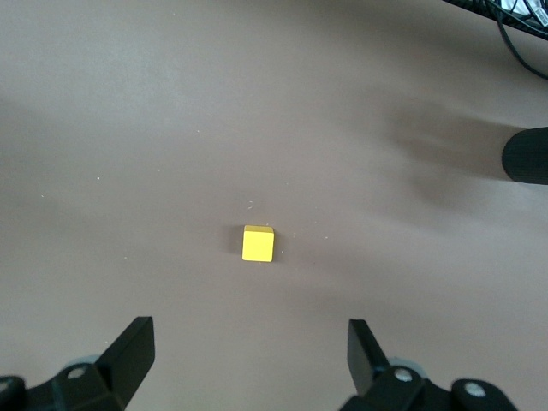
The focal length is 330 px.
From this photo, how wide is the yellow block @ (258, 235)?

4.7 centimetres

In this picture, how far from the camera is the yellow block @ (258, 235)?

54.1 centimetres

